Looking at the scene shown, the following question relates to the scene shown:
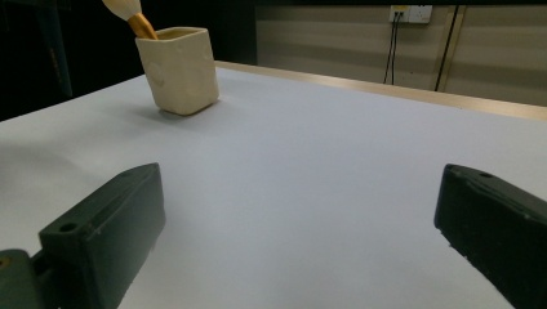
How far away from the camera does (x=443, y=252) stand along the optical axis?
0.192m

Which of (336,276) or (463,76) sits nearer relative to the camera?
(336,276)

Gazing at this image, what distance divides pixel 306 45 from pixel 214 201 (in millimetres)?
1487

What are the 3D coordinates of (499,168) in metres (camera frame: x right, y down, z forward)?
(0.213, 0.013, 0.261)

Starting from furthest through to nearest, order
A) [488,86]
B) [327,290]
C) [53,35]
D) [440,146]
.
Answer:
[488,86] → [440,146] → [53,35] → [327,290]

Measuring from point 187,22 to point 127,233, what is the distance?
1.174m

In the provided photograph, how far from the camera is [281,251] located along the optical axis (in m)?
0.204

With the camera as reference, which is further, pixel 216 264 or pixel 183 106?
pixel 183 106

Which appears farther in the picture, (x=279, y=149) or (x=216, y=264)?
(x=279, y=149)

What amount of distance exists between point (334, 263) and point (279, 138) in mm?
177

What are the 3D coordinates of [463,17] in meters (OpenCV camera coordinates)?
(0.794, -0.570, 1.157)

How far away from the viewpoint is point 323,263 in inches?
7.61

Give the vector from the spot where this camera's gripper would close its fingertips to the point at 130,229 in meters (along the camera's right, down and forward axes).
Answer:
(-0.044, 0.012, -0.043)

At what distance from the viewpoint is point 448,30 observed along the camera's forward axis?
1198 mm

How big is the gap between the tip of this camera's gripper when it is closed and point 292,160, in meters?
0.186

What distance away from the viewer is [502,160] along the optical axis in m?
0.270

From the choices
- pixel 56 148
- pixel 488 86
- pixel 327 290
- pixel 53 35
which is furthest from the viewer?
pixel 488 86

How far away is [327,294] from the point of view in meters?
0.175

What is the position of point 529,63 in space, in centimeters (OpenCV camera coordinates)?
(102.7, -36.2, 111.6)

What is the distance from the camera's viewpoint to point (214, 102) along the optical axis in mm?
447

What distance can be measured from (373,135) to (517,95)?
129.0 cm

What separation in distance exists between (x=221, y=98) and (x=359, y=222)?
317 millimetres

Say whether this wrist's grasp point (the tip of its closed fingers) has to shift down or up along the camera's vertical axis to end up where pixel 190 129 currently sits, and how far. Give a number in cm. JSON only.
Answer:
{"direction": "up", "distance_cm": 4.0}

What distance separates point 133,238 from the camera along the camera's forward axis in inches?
2.79

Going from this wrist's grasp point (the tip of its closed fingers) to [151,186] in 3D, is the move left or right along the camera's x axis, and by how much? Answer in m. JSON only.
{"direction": "left", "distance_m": 0.043}

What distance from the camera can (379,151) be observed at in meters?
0.299

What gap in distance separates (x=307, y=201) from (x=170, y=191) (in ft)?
0.432
